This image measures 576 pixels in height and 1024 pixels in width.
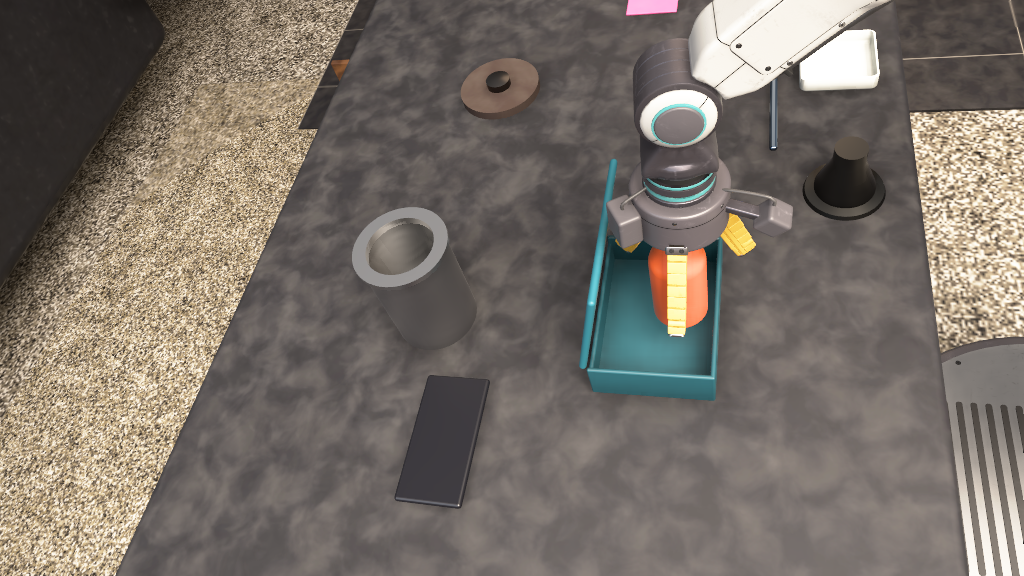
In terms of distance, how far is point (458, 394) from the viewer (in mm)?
855

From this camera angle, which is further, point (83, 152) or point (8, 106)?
point (83, 152)

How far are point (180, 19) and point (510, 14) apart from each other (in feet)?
7.705

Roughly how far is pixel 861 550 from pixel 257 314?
751 mm

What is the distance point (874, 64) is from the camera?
0.995 m

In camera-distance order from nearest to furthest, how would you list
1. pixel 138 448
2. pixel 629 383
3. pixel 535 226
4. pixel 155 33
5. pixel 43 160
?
1. pixel 629 383
2. pixel 535 226
3. pixel 138 448
4. pixel 43 160
5. pixel 155 33

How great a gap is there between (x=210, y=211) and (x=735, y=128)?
1831 mm

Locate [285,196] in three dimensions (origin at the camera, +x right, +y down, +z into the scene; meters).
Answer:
(-0.692, -0.280, 2.320)

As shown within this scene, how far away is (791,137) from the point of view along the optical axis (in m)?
0.972

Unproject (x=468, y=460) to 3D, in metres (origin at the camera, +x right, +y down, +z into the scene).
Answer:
(-0.046, 0.183, 0.807)

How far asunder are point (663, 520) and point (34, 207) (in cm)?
202.9

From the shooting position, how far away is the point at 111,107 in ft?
7.617

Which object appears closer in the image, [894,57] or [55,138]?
[894,57]

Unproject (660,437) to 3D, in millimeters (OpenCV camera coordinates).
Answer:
(153, 154, 783)

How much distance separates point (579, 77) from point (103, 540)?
1.534m

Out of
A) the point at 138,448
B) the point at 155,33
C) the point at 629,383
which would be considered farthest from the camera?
the point at 155,33

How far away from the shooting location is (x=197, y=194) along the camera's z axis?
241.8 centimetres

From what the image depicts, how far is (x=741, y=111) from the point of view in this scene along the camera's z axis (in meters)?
1.016

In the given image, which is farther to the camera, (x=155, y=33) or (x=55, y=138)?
(x=155, y=33)

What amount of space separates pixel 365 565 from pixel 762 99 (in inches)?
30.10

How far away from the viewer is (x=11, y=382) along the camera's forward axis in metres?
2.136

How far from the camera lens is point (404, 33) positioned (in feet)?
4.230

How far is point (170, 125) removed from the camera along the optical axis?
8.764 feet
